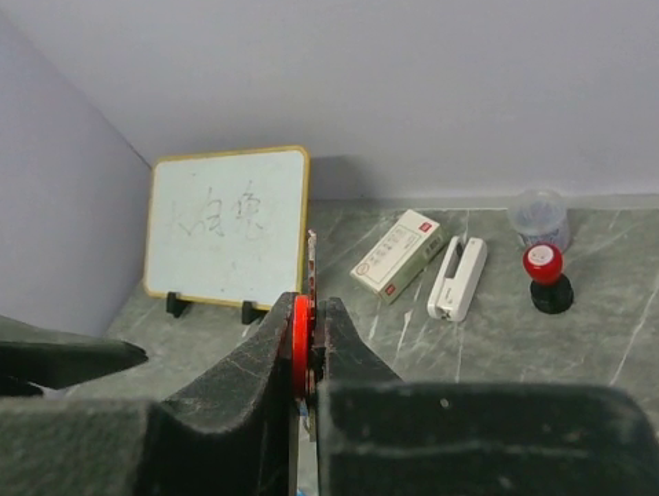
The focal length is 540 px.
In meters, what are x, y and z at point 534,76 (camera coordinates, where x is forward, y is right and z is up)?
(0.541, 0.208, 0.174)

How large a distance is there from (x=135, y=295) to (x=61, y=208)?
0.178 metres

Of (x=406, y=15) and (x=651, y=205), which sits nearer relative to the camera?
(x=406, y=15)

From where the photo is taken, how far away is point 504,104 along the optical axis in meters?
0.583

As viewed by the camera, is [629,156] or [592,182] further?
[592,182]

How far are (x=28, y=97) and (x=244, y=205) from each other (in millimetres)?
362

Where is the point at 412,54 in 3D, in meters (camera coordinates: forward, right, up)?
(0.573, 0.088, 0.207)

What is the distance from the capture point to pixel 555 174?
637mm

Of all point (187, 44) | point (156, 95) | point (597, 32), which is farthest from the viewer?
point (156, 95)

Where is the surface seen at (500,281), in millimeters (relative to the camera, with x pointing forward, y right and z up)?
(602, 190, -37)

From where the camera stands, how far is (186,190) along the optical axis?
31.44 inches

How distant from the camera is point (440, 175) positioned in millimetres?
714

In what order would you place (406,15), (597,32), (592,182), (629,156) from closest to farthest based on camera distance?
1. (597,32)
2. (406,15)
3. (629,156)
4. (592,182)

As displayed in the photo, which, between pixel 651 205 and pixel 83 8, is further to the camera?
pixel 83 8

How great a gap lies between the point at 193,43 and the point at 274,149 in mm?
165

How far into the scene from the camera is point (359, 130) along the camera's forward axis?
2.294 feet

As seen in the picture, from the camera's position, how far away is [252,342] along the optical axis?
0.344 feet

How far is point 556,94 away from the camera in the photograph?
1.801 feet

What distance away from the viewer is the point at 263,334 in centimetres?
10.9

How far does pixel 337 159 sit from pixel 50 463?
74.6 cm

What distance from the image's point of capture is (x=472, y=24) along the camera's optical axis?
0.518 meters

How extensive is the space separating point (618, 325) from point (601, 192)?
185mm

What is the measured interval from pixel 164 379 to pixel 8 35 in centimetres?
52.9
